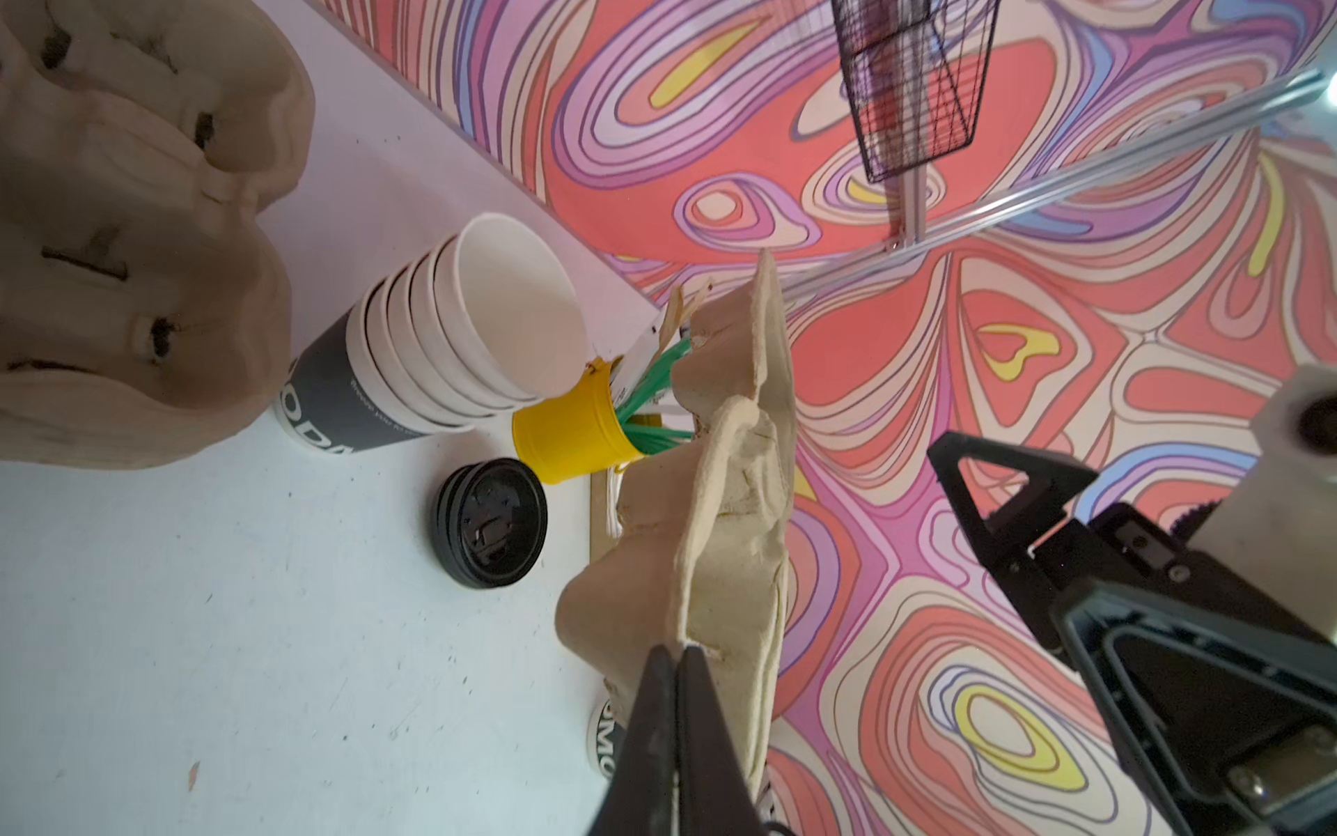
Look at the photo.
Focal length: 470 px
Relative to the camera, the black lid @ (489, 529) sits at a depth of 36.0 cm.
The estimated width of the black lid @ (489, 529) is 9.0 cm.
